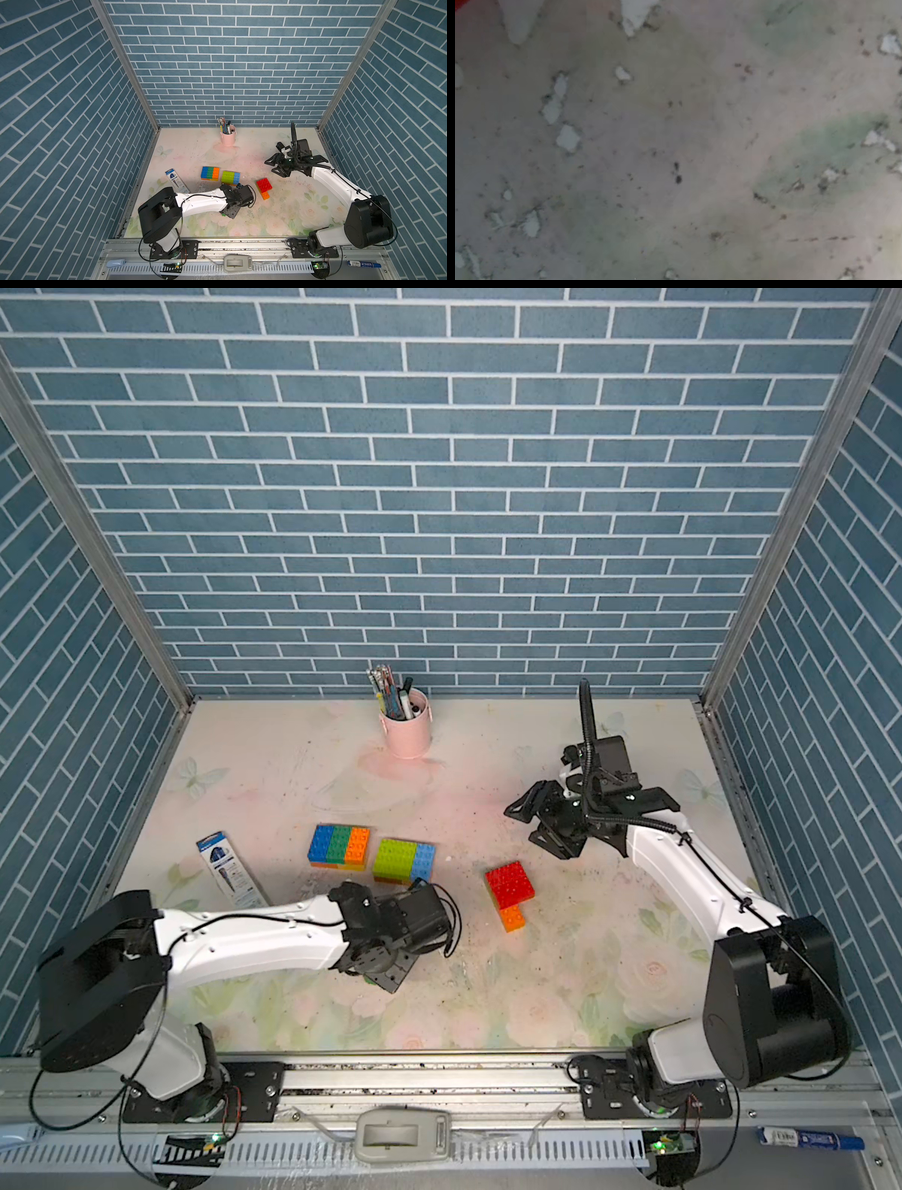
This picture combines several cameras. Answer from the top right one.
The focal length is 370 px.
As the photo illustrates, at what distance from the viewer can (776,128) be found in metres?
0.093

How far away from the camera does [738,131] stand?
0.096 m

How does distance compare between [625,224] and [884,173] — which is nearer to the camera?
[884,173]

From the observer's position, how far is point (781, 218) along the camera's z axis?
0.305 ft

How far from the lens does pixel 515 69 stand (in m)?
0.116

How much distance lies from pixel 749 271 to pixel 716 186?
0.024 m

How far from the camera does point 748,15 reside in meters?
0.095

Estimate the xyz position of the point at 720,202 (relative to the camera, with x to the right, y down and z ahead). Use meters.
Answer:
(0.011, 0.016, 0.098)

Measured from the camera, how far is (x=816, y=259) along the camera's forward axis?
9.0 centimetres

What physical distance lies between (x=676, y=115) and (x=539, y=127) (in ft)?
0.137

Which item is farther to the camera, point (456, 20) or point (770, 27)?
point (456, 20)

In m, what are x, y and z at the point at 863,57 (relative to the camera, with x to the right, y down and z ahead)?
(0.043, -0.017, 0.087)

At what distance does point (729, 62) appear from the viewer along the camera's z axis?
9.6cm

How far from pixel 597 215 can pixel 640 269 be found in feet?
0.064

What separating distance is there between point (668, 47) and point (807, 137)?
0.135 ft

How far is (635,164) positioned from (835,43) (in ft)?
0.190

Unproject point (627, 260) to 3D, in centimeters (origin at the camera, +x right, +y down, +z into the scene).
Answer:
(-1.5, 3.4, 10.7)

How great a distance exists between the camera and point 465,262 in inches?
4.95

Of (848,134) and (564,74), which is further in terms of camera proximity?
(564,74)

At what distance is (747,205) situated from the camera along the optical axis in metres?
0.096

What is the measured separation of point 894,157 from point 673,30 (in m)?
0.062
